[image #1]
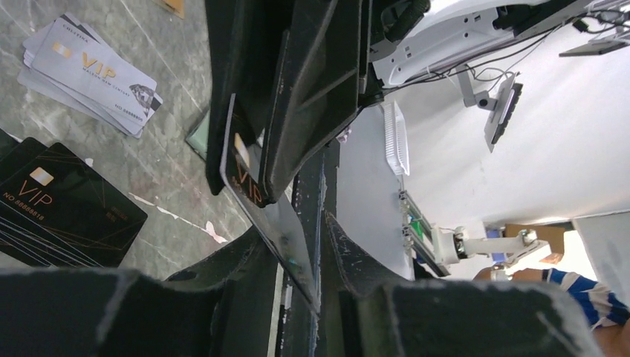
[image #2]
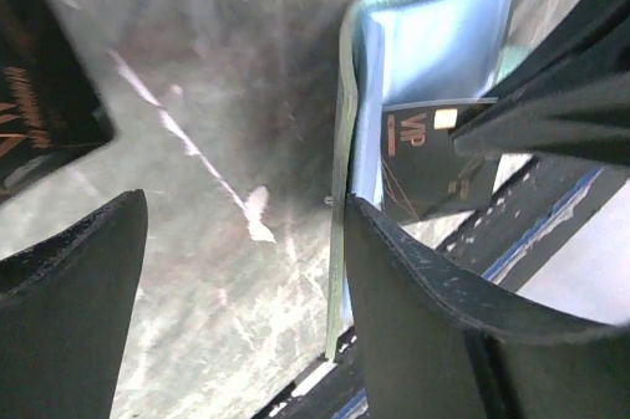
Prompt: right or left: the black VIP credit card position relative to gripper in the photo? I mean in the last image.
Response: right

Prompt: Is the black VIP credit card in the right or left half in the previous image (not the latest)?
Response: left

